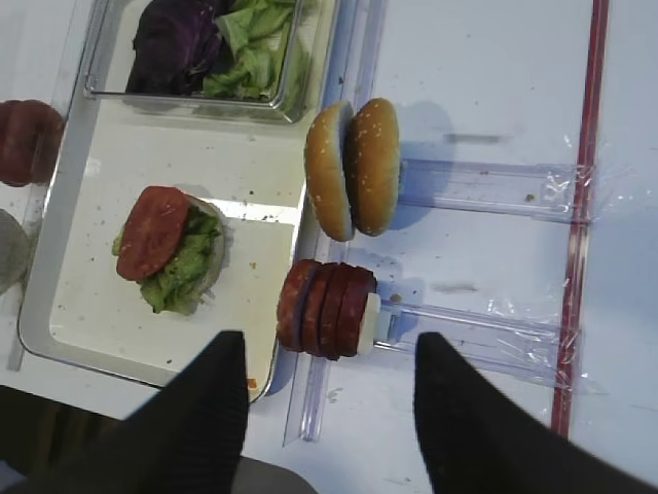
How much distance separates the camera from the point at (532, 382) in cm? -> ~33.0 centimeters.
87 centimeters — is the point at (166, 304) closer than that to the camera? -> Yes.
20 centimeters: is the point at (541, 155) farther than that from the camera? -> Yes.
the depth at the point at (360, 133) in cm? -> ~31.5 centimeters.
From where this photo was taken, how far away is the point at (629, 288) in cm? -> ~32.1 centimeters.
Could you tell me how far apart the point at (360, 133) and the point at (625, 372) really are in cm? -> ~22.1 centimeters.
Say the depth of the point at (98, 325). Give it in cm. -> ~44.9 centimeters.
